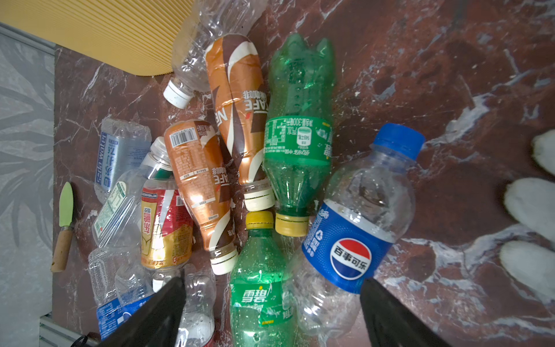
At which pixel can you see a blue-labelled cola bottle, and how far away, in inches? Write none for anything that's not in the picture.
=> [354, 228], 5.2 inches
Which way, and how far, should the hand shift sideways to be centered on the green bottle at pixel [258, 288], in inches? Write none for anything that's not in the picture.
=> left: 0.4
